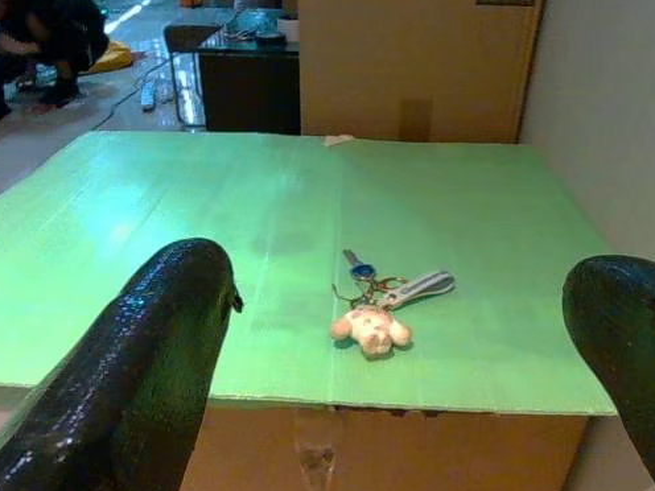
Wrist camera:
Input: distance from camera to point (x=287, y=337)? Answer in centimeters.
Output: 39.5
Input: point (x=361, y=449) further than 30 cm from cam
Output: yes
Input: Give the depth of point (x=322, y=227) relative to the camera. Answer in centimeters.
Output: 52.9
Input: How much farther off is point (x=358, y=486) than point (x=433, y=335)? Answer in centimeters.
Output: 13.4
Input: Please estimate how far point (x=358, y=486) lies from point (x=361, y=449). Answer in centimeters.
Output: 5.9
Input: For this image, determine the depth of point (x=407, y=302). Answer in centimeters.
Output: 42.9
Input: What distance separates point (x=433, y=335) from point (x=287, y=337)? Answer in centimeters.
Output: 10.8
